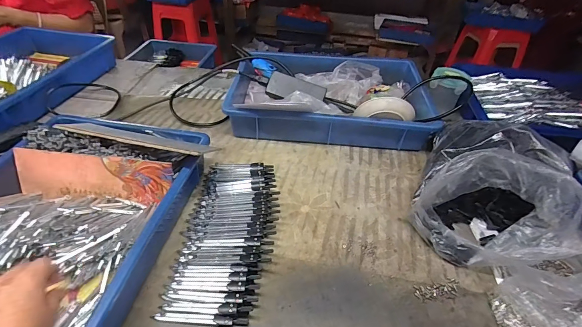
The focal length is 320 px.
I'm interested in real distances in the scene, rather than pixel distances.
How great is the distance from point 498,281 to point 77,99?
90.7cm

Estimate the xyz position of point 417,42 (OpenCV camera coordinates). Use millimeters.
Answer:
(917, -876, 2297)

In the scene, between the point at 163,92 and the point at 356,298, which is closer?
the point at 356,298

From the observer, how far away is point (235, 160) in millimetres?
621

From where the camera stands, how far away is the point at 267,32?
2.513 m

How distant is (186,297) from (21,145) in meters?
0.358

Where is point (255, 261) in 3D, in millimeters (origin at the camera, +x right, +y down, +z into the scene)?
(-46, 128, 415)

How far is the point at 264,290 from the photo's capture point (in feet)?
1.371

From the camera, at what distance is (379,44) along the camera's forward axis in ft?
8.040

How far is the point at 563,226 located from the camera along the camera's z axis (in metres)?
0.416

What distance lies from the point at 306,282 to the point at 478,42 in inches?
73.36

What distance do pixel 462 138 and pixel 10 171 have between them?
0.727m

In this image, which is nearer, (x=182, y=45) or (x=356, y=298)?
(x=356, y=298)

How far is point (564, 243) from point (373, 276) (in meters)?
0.254

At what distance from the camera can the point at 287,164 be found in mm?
615

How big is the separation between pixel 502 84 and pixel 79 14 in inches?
49.01

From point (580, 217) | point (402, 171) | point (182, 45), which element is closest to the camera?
point (580, 217)

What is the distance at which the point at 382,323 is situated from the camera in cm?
39.5

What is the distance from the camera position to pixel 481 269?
0.452 meters

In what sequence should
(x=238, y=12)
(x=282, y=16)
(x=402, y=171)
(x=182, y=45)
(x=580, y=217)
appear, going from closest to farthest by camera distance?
(x=580, y=217), (x=402, y=171), (x=182, y=45), (x=238, y=12), (x=282, y=16)

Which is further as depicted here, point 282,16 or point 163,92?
point 282,16

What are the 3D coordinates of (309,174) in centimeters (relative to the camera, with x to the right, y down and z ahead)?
(3.5, 2.0, 60.0)

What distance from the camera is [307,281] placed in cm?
43.3
